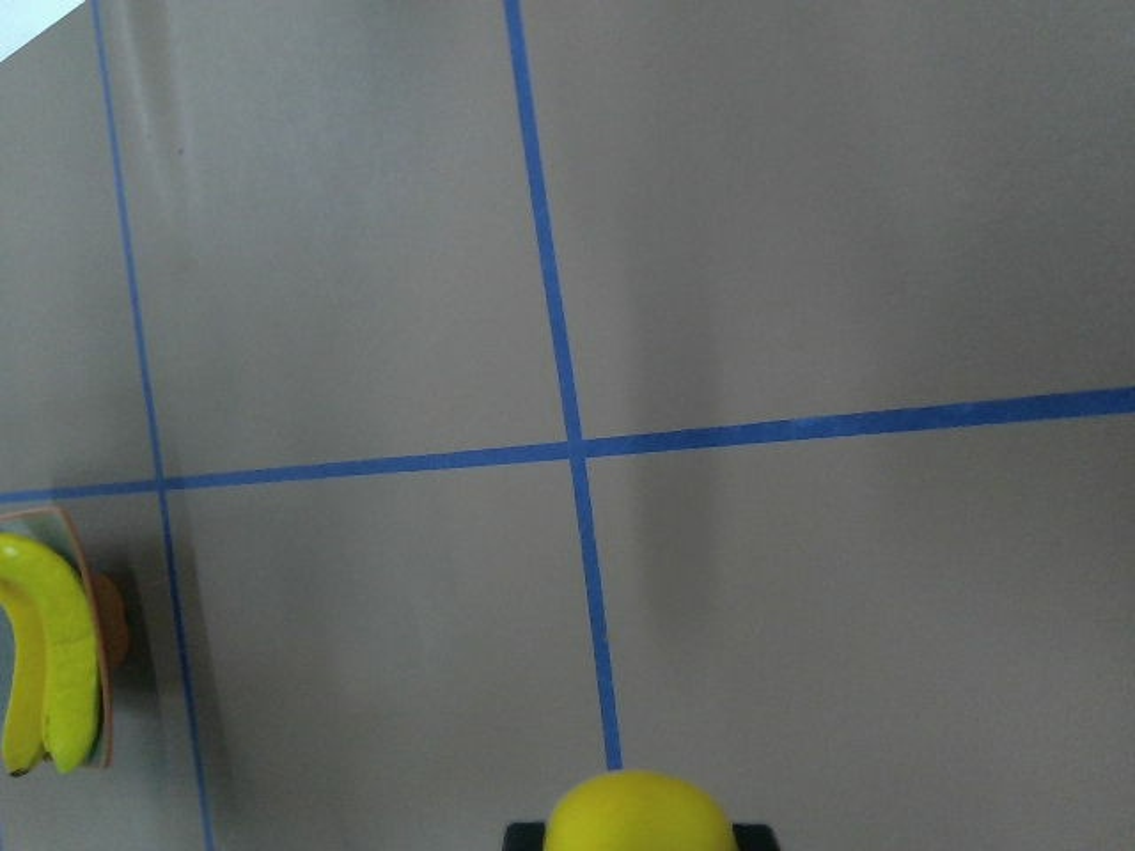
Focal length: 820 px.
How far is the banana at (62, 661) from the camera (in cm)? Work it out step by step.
Physical size ≈ 17.4 cm
Edges: (32, 541), (87, 755)
Apparent size = √((87 - 32)² + (755 - 541)²) = 221 px
Distance from the camera = focal length × physical size / apparent size = 820 × 17.4 / 221 = 64.6 cm
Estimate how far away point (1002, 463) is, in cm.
33.2
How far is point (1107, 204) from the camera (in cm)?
30.6
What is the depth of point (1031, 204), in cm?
31.9
